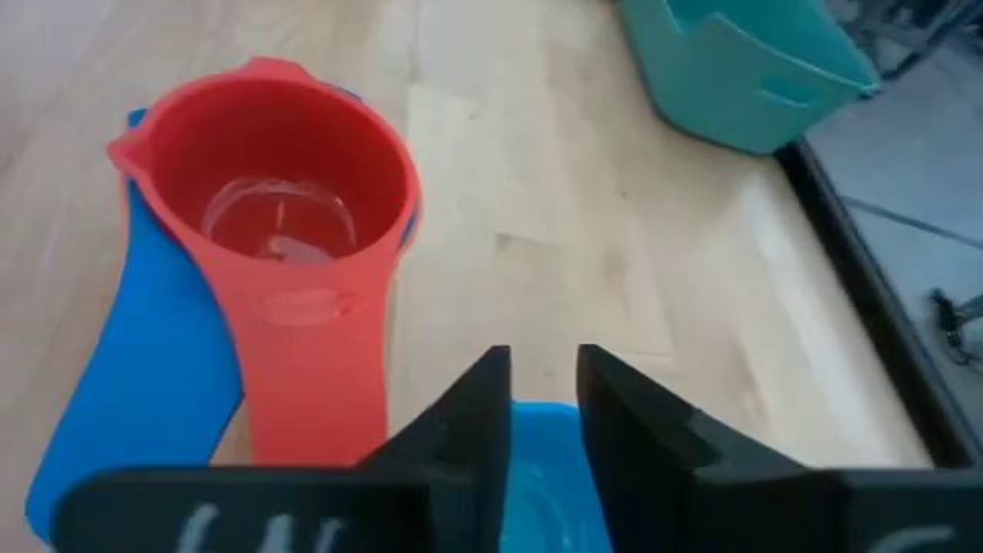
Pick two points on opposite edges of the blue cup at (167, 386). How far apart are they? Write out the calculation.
Actual span ≈ 3.2 cm
Opposite edges: (89, 362), (235, 408)
Span in the image = √((235 − 89)² + (408 − 362)²) = 153 px
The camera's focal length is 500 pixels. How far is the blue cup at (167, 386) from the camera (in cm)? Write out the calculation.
Distance = focal length × actual span / span in the image = 500 × 3.2 / 153 = 10.5 cm
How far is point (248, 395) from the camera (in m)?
0.112
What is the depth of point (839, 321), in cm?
31.0
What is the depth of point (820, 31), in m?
0.380
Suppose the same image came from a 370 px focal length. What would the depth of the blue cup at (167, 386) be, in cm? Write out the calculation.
Distance = focal length × actual span / span in the image = 370 × 3.2 / 153 = 7.7 cm
